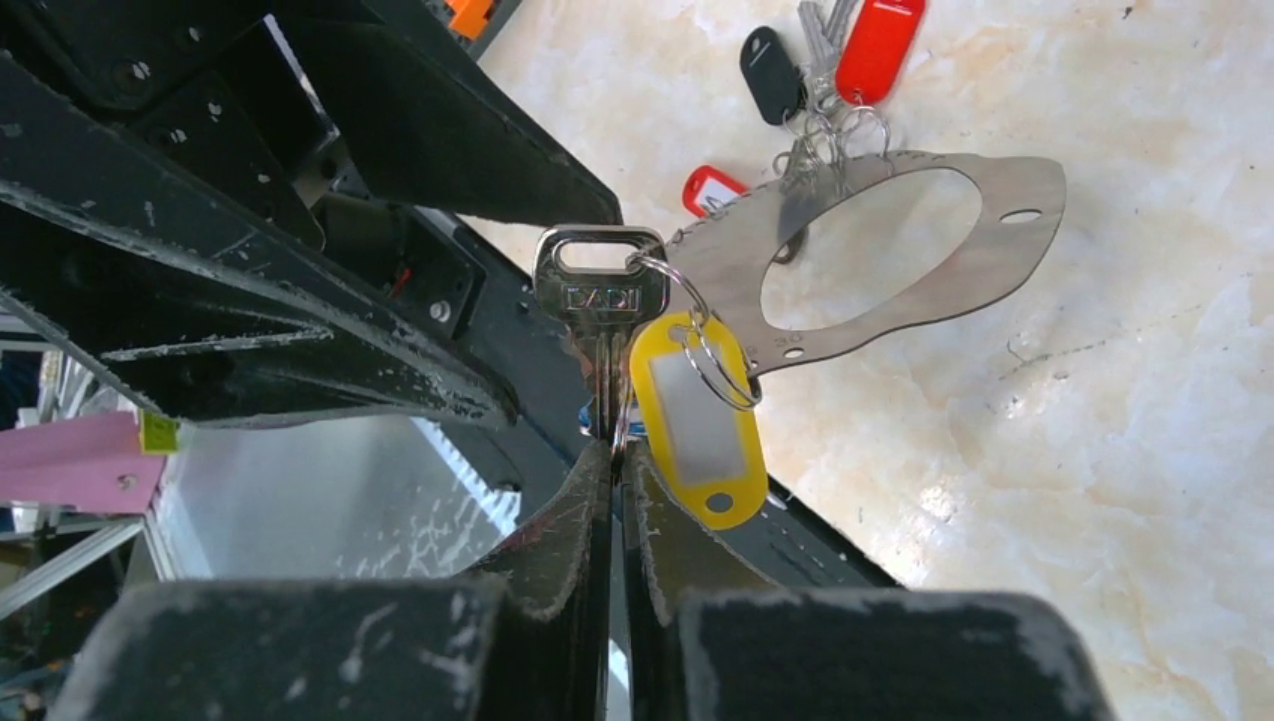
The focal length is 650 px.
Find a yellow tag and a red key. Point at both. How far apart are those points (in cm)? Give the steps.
Yellow tag: at (705, 436), depth ≈ 13.8 cm
Red key: at (882, 36), depth ≈ 24.3 cm
Offset across the image ≈ 15.9 cm
Depth offset = 24.3 - 13.8 = 10.5 cm
Straight-line distance = √(offset across the image² + depth offset²) = √(15.9² + 10.5²) = 19.1 cm
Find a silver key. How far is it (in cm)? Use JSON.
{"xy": [603, 301], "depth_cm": 13.6}
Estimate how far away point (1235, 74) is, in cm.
18.7
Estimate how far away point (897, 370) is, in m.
0.244
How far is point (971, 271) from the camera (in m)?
0.227
